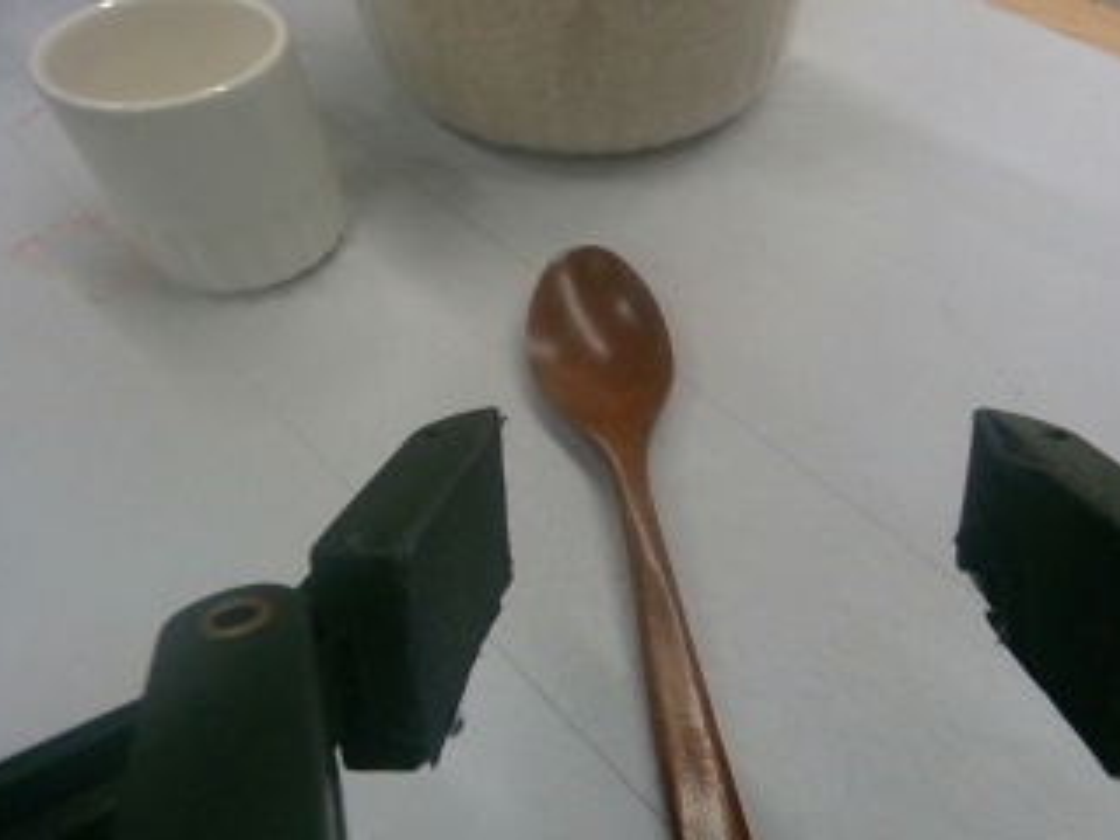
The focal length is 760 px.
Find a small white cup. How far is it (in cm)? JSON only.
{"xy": [239, 155], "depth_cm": 20.6}
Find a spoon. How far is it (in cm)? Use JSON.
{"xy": [600, 330], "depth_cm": 21.3}
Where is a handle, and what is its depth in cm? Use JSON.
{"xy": [670, 649], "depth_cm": 18.2}
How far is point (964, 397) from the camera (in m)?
0.237
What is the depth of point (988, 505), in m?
0.093
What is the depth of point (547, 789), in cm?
16.7
